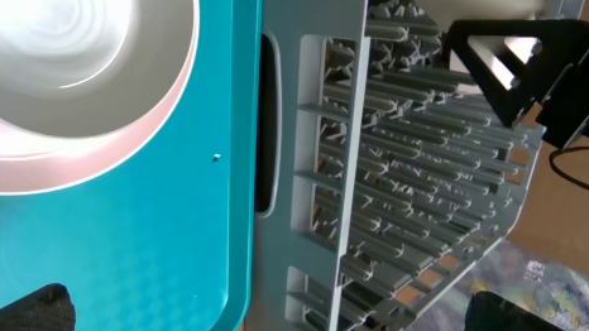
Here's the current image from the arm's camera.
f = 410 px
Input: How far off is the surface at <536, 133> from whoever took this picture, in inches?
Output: 25.3 inches.
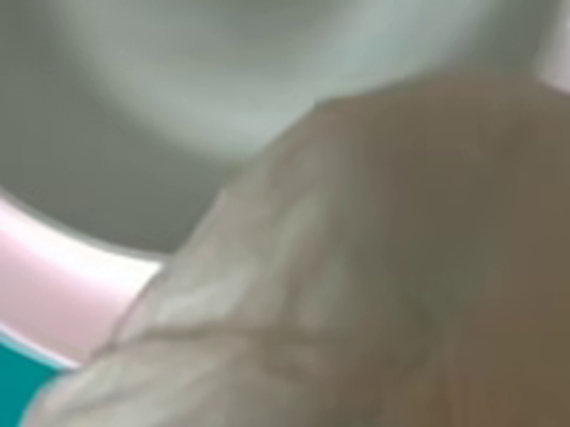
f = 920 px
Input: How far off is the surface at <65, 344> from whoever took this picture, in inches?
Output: 7.4 inches.
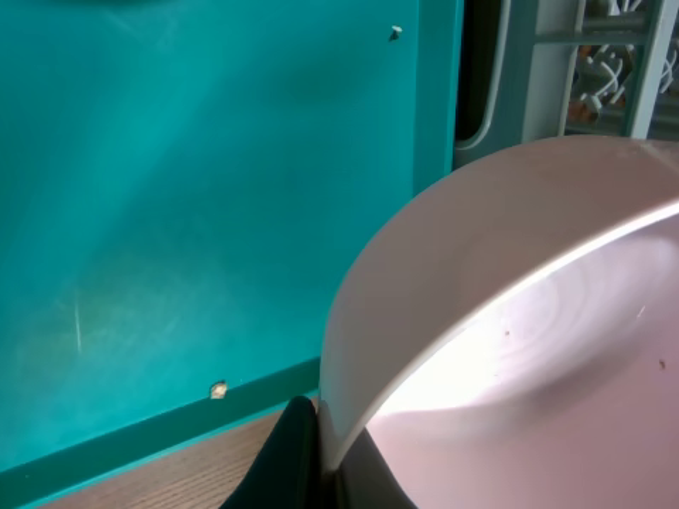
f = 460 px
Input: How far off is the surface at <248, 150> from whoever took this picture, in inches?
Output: 8.1 inches.
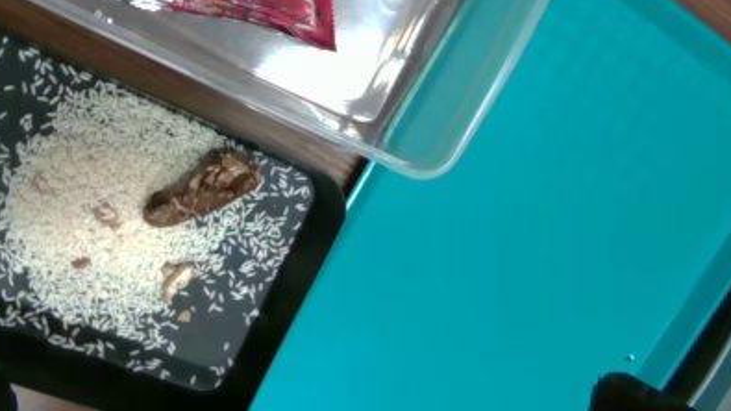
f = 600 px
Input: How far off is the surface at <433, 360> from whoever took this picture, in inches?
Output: 17.6 inches.
